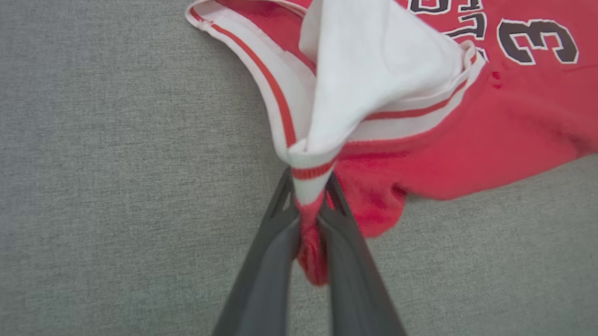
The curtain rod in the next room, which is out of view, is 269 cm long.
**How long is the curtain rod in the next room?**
The curtain rod is 269 cm long.

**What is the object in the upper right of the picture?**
A red and white garment, probably a sports jersey

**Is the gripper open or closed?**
The gripper is closed, pinching a piece of fabric.

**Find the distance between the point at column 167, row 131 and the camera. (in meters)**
0.159 m.

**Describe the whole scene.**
A gripper reaches in from the bottom of the picture and holds up part of a red and white garment. The garment has striped trim and dark markings outlined in white, including a number 3. It lies on a plain grey surface that looks like woven cloth.

